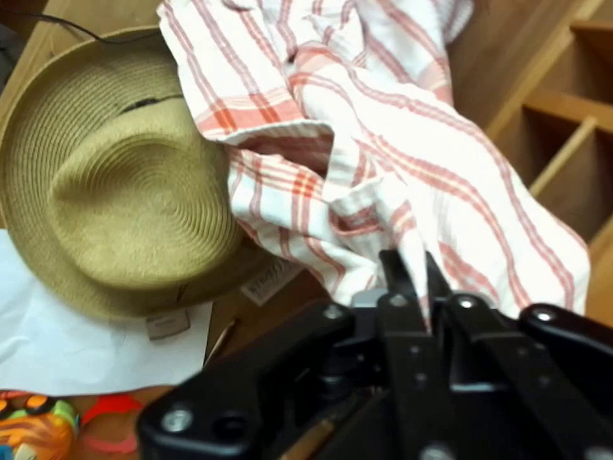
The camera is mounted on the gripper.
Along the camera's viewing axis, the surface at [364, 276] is 17.7 cm out.
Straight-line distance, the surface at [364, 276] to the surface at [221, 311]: 47.4 cm.
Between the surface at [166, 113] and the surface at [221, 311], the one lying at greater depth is the surface at [221, 311].
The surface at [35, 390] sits 60.0 cm from the camera.
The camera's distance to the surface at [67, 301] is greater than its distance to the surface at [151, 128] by 14.3 cm.
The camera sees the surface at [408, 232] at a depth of 15.6 cm.
